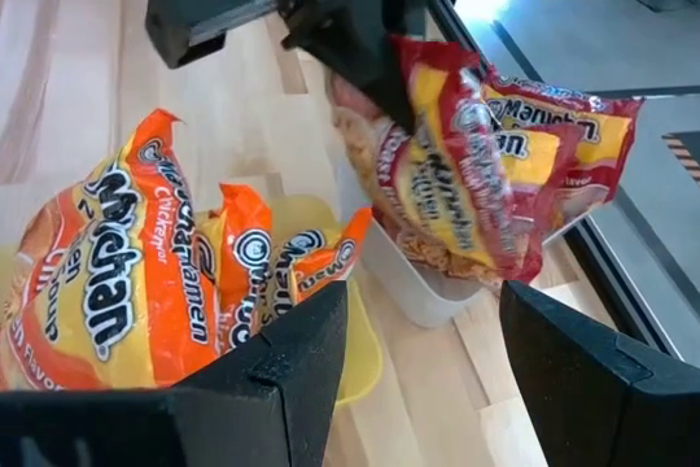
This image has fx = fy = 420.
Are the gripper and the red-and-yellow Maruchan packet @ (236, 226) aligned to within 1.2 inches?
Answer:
Nope.
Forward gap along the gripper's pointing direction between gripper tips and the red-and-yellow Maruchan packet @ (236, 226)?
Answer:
5.4 centimeters.
